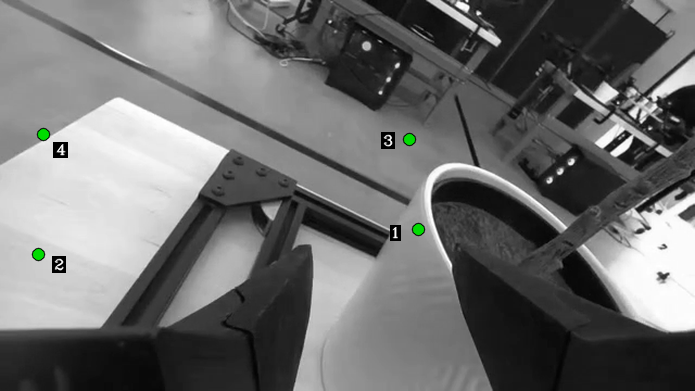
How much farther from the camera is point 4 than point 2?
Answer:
101.4 cm.
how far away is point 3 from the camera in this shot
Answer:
263.2 cm.
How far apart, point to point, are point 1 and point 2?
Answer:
20.6 cm.
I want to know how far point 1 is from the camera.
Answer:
14.9 cm.
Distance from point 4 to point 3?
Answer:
208.6 cm.
